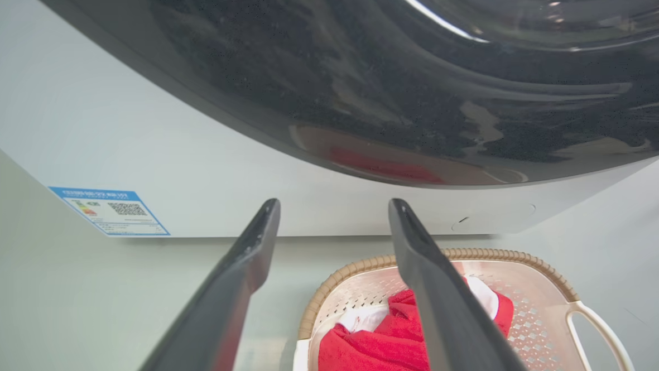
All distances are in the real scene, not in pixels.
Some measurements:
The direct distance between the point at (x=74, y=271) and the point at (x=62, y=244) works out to 3.8 centimeters.
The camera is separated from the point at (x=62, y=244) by 31.7 centimeters.
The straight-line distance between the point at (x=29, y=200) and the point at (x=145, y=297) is 19.3 centimeters.
